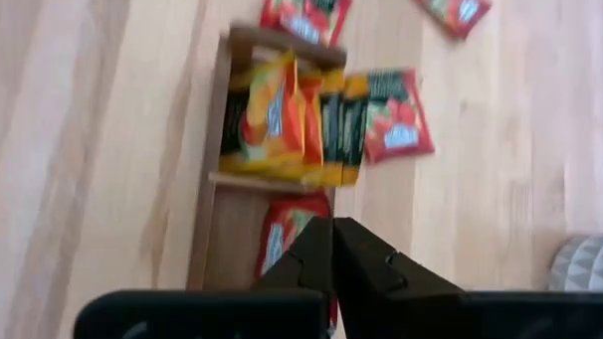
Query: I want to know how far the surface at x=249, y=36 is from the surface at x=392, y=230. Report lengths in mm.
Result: The real-world distance between the surface at x=249, y=36 and the surface at x=392, y=230 is approximately 181 mm.
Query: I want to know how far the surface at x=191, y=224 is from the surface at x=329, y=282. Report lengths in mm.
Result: The real-world distance between the surface at x=191, y=224 and the surface at x=329, y=282 is approximately 167 mm.
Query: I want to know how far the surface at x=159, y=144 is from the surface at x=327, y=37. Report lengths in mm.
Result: The real-world distance between the surface at x=159, y=144 and the surface at x=327, y=37 is approximately 150 mm.
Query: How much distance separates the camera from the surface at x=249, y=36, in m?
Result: In camera coordinates, the surface at x=249, y=36 has a depth of 0.171 m.
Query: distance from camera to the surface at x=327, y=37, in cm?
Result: The camera is separated from the surface at x=327, y=37 by 25.4 cm.
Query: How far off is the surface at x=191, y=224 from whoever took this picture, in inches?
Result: From where the picture was taken, the surface at x=191, y=224 is about 8.3 in away.
